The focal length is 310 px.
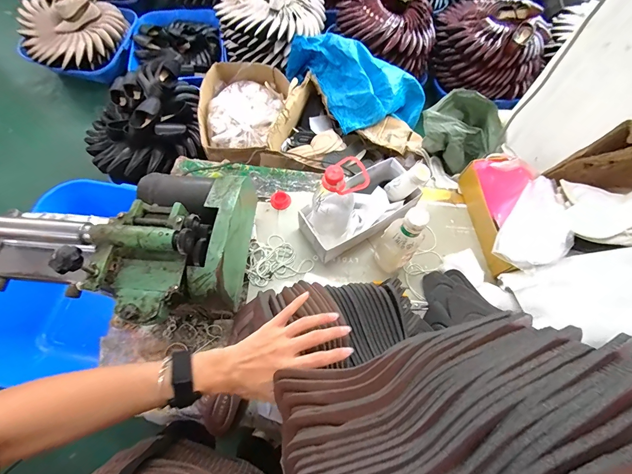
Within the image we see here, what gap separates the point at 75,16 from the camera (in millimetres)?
1637

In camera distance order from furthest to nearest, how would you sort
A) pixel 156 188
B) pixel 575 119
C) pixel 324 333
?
pixel 575 119
pixel 156 188
pixel 324 333

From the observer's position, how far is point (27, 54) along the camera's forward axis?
1.70 m

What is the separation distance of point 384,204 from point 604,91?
51.2 cm

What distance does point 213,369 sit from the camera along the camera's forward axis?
1.221 feet

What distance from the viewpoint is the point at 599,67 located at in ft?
2.27

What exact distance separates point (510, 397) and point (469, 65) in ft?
5.77

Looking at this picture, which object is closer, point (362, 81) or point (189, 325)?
point (189, 325)

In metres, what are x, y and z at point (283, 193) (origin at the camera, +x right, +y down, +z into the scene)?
(-0.083, -0.113, 0.809)

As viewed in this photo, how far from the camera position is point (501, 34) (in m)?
1.47

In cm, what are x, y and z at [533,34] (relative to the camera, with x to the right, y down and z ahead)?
(99.3, -92.7, 147.4)

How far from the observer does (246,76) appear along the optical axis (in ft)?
4.60

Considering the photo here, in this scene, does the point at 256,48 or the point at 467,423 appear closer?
the point at 467,423

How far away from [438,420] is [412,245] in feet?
1.36

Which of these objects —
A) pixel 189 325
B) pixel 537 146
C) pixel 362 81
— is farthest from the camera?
pixel 362 81

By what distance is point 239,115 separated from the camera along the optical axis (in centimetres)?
131.8

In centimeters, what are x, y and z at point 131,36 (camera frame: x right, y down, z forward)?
(-102.2, -111.0, 172.5)

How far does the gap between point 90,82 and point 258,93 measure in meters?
1.21

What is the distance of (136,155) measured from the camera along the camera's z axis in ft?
4.47

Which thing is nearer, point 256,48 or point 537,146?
point 537,146

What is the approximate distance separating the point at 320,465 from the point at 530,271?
2.042 feet

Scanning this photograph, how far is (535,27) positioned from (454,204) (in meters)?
1.27

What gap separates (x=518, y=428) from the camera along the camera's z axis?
0.18 meters
